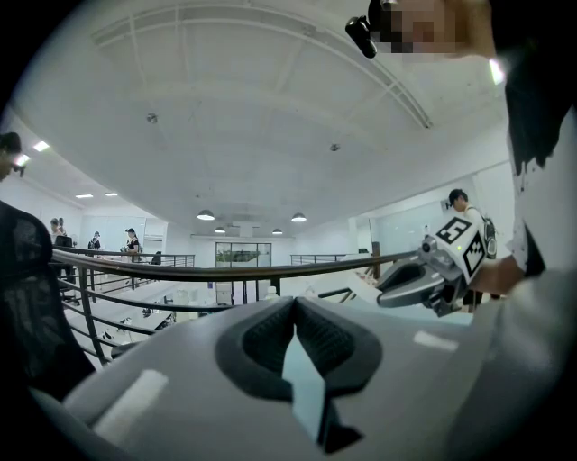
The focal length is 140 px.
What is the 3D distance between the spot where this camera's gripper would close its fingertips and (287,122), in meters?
3.126

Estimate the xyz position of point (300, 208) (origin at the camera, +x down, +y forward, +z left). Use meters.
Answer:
(-1.024, 6.576, -0.403)

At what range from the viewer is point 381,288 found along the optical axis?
0.624ft

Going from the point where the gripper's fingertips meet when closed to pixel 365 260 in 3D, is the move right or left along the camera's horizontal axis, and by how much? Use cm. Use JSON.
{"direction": "right", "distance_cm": 68.4}

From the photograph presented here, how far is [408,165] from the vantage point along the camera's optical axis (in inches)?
93.25

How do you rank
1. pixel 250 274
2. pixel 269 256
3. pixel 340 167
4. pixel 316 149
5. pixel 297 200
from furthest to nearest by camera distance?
pixel 269 256, pixel 297 200, pixel 340 167, pixel 316 149, pixel 250 274

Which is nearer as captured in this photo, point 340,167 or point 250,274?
point 250,274

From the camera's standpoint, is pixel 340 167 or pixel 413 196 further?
pixel 340 167

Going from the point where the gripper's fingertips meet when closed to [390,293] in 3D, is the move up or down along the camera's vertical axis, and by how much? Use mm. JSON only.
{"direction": "down", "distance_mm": 43}

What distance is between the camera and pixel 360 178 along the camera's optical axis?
3652mm

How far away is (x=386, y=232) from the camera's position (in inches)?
174.65

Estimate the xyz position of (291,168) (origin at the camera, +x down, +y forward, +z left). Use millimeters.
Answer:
(-1791, 3819, 22)

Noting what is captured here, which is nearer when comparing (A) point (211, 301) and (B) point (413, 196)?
(B) point (413, 196)

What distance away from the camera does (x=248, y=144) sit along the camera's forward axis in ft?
9.172

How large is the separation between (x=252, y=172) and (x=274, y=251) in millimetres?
4521

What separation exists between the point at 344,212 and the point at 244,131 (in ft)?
11.888

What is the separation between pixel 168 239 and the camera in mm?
4187

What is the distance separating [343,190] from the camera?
429.9 centimetres

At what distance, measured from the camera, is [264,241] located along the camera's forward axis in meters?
7.167

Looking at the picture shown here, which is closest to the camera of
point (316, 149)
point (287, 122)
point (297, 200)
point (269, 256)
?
point (287, 122)

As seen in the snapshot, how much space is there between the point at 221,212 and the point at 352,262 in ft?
20.547

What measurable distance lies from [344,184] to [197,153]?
4330 millimetres

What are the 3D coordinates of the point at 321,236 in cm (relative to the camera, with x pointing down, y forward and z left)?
(31.0, 592.6, -127.9)

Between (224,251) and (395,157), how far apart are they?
7.699 m

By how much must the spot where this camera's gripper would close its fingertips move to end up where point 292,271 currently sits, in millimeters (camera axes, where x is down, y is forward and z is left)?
(221, 751, 7)

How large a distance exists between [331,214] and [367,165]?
2117 millimetres

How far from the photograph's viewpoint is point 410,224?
3.628 meters
